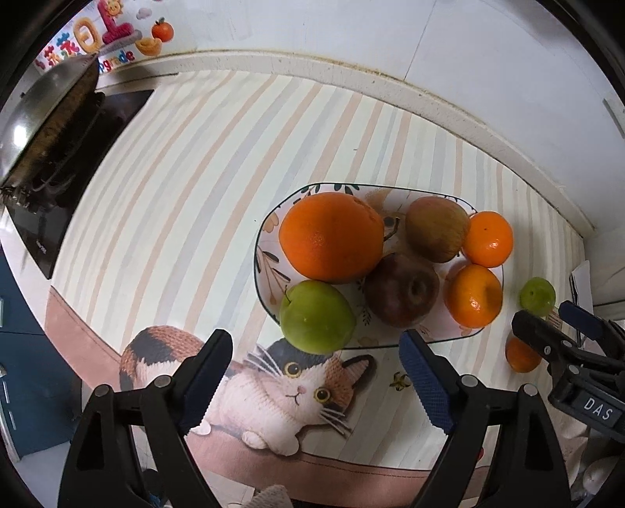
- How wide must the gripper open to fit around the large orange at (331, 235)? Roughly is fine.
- 0.08 meters.
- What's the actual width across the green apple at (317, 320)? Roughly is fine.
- 0.05 meters.
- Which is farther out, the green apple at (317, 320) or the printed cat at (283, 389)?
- The printed cat.
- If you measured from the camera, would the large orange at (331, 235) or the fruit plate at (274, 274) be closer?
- The large orange.
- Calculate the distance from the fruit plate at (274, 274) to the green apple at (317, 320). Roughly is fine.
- 0.08 meters.
